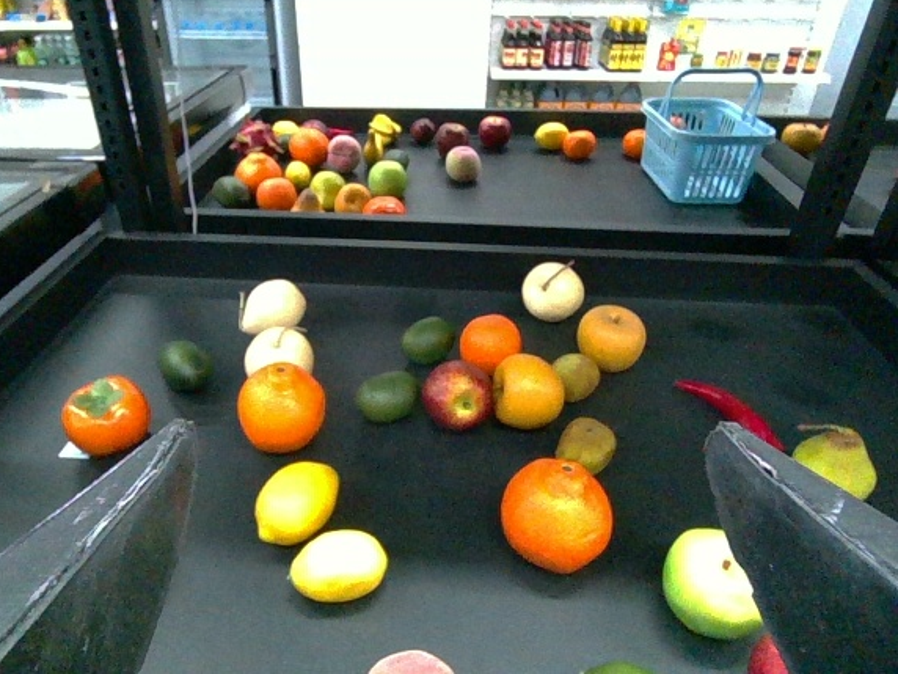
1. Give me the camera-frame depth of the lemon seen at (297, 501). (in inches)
It's 23.6 in away.
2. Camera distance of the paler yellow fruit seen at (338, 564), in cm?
Looks like 54.9 cm.
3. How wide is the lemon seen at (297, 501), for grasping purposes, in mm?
Close to 80 mm.
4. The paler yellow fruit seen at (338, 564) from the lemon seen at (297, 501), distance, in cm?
The distance is about 7.9 cm.
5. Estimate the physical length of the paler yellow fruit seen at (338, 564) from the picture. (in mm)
Probably 87 mm.
